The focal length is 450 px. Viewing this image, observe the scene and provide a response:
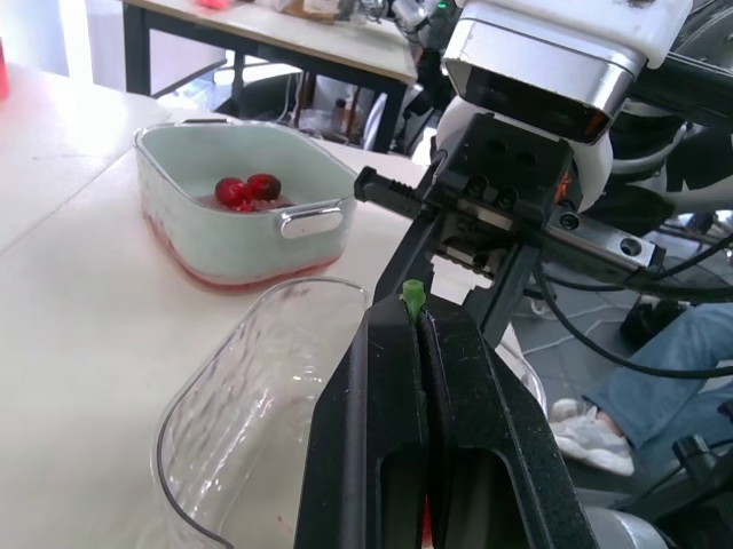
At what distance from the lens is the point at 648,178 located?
0.26 m

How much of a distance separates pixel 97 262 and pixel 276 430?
0.622 feet

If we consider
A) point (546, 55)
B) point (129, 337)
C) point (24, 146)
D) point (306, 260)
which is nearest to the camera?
point (546, 55)

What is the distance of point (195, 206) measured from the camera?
0.28m

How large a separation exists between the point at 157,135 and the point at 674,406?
3.947ft

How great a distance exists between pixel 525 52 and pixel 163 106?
59.3 centimetres

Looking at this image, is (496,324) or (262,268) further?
(262,268)

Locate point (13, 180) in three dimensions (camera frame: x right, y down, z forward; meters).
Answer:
(-0.305, -0.081, 0.381)

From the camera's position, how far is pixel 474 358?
67mm

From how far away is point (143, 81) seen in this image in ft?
3.60

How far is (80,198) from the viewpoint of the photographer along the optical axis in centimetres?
38.3

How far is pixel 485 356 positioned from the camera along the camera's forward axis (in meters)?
0.07

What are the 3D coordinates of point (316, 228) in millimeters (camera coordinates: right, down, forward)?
(-37, -33, 323)

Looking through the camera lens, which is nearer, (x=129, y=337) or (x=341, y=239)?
(x=129, y=337)

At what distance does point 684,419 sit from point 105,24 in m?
1.64

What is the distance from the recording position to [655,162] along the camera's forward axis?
0.25 meters

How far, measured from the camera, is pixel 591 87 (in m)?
0.10

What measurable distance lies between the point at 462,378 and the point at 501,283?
3.02 inches

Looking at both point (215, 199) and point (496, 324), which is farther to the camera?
point (215, 199)

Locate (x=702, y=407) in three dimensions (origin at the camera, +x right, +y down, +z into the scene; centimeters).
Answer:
(76.7, 30.8, 102.6)

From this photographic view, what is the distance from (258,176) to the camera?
42.2 centimetres

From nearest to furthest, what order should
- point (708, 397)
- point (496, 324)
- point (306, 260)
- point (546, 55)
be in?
point (546, 55), point (496, 324), point (306, 260), point (708, 397)

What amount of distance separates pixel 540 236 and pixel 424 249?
0.04m
